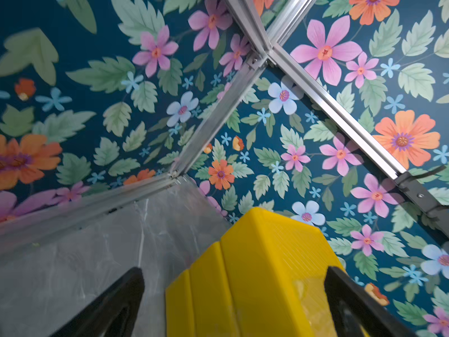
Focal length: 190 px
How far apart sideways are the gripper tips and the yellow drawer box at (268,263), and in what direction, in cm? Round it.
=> right by 3
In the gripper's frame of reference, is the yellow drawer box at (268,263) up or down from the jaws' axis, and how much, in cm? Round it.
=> down by 9
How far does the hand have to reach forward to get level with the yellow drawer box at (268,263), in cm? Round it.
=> 8
